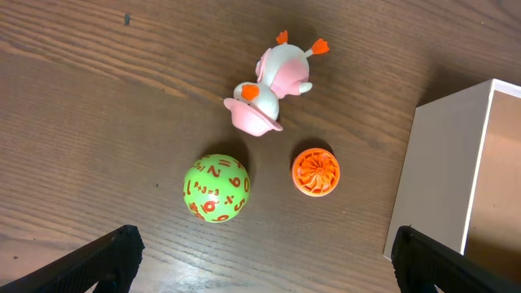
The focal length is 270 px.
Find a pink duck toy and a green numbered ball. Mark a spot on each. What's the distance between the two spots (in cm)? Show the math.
Pink duck toy: pixel (282, 65), depth ≈ 26.6 cm
Green numbered ball: pixel (216, 188), depth ≈ 23.0 cm
Difference in the image plane ≈ 13.3 cm
Depth difference = 26.6 − 23.0 = 3.6 cm
Total distance = √(difference in the image plane² + depth difference²) = √(13.3² + 3.6²) = 13.8 cm
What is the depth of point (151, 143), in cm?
29.4
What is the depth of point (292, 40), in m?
0.321
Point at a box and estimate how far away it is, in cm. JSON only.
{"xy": [458, 203], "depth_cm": 21.9}
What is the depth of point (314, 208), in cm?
30.3
